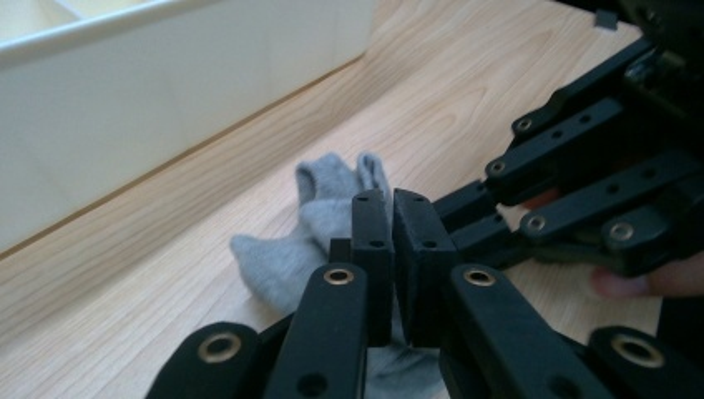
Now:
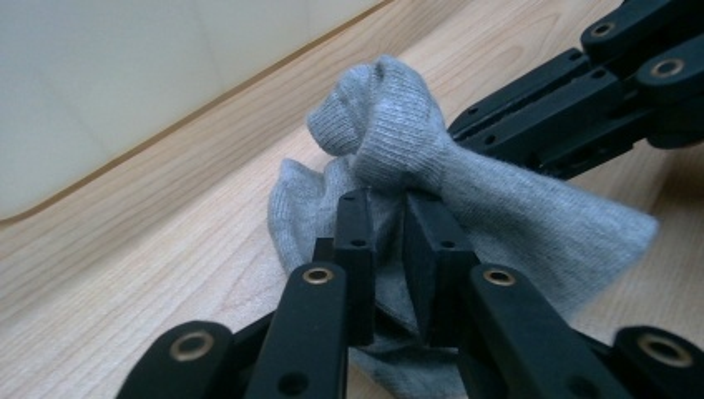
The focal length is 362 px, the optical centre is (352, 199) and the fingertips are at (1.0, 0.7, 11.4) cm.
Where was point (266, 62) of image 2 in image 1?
[229, 121]
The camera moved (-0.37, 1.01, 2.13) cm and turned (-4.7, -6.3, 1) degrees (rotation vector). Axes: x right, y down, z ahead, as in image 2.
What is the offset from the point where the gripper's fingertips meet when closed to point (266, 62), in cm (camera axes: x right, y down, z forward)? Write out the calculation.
In image 1: (229, 121)
Lens distortion: small
Corrected for the turn = (229, 121) rotated by (4.7, 6.3, -1) degrees = (268, 94)
Parallax in y = 94 - 62 = 32 px
Pixels from centre = 94 - 199 = -105 px
Depth = (focal length * move down - pixels from centre * move ahead) / parallax = (362 * 1.01 - (-105) * 2.13) / 32 = (365.62 - (-223.65)) / 32 = 589.27 / 32 = 18.4 cm
Right of the camera = (x - centre x) * depth / focal length = (266 - 352) * 18.4 / 362 = -4.4 cm
Down from the camera = (y - centre y) * depth / focal length = (62 - 199) * 18.4 / 362 = -7.0 cm
From the fingertips = (right, down, depth) - fingertips = (-4.4, -7.0, 18.4) - (1.0, 0.7, 11.4) = (-5.4, -7.7, 7.0) cm
Between the fingers? no
